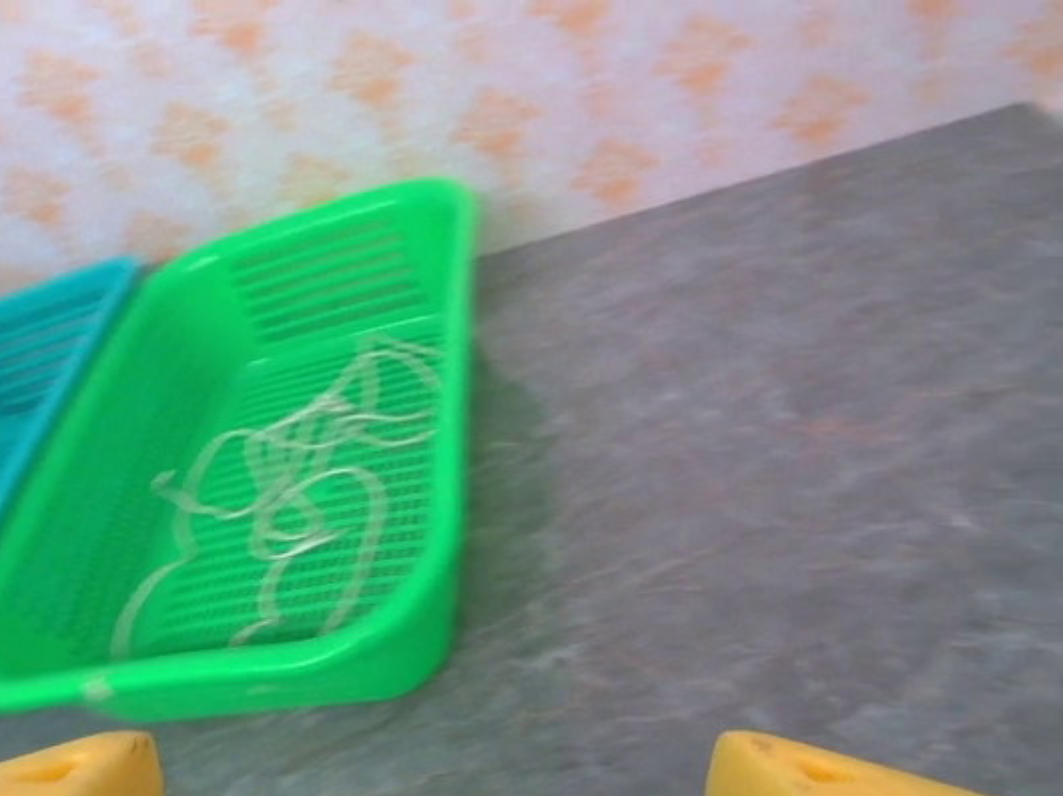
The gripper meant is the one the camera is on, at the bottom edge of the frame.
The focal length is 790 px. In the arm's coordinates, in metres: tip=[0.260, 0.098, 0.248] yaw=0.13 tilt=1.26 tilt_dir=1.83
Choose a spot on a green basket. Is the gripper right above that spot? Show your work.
Green basket: at (233, 532)
Spot straight below the gripper: below the image
Offset right in the image: about -0.217 m
Offset up in the image: about 0.282 m
Image right, in the arm's axes = (cos(yaw), sin(yaw)) = (cos(0.13), sin(0.13)) = (0.992, 0.130)
Image up, in the arm's axes = (-sin(yaw), cos(yaw)) = (-0.130, 0.992)
Move = offset right * image right + offset up * image up = -0.217 * (0.992, 0.130) + 0.282 * (-0.130, 0.992) = (-0.252, 0.252) m
New position = tip + move = (0.260, 0.098) + (-0.252, 0.252) = (0.008, 0.350) m
Distance to move = sqrt((-0.252)^2 + 0.252^2) = 0.356 m
Lined up (within 0.02 m)? 0.356 >= 0.02, so no
